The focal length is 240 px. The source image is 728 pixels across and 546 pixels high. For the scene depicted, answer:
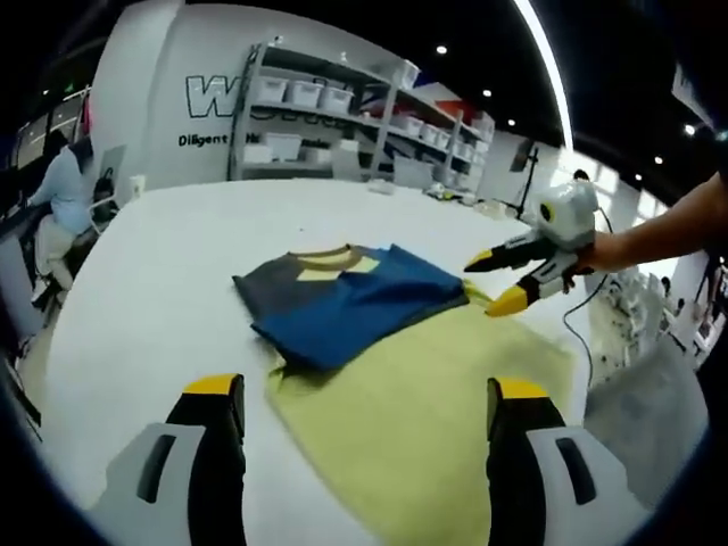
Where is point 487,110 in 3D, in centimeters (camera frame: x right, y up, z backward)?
(277.8, 376.6, -421.4)

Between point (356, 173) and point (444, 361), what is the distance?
234.6cm

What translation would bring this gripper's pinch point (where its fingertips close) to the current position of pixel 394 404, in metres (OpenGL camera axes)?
(0.025, -0.064, -0.063)

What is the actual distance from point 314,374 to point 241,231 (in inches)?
13.80

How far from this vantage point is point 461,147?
3.48 m

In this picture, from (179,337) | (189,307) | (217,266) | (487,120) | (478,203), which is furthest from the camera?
(487,120)

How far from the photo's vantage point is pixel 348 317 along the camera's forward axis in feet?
0.87

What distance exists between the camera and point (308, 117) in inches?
90.92

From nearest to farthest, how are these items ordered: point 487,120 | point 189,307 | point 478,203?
point 189,307, point 478,203, point 487,120

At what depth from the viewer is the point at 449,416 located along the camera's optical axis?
0.595 ft

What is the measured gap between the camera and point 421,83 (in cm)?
304.7

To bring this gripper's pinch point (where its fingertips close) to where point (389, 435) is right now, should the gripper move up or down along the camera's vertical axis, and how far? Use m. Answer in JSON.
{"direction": "down", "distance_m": 0.078}

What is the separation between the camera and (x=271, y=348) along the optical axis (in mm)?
214

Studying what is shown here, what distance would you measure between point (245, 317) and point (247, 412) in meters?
0.12

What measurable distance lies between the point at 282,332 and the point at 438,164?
4.28 m

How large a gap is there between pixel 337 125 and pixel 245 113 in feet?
4.72

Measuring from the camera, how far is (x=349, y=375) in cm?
20.6

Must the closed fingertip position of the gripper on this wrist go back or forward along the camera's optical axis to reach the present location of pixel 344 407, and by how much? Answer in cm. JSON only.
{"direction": "forward", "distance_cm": 5.2}

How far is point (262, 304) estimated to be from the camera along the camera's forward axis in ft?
0.82

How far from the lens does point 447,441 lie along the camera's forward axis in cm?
15.8

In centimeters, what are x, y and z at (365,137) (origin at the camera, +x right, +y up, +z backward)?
(-3.9, 182.6, -291.3)

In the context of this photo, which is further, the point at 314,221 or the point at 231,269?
the point at 314,221

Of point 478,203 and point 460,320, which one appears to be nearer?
point 460,320

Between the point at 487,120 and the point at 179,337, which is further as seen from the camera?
the point at 487,120

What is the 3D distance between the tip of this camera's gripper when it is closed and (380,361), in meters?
0.11

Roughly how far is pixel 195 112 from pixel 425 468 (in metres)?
2.74

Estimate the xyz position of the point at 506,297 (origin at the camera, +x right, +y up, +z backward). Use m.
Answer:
(0.141, -0.026, -0.218)
